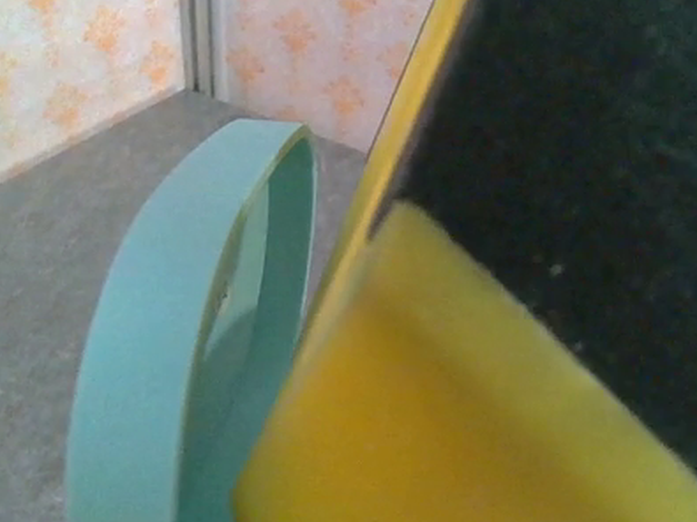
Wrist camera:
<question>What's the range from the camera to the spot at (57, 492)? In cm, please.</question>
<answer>45.0 centimeters</answer>
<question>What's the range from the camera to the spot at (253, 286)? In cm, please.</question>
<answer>9.0 centimeters</answer>
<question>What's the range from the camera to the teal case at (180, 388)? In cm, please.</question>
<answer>4.7 centimeters</answer>
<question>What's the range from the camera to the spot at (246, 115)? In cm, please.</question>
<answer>85.3 centimeters</answer>
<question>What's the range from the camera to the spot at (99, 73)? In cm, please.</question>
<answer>78.7 centimeters</answer>
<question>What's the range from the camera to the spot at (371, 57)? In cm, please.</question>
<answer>80.1 centimeters</answer>
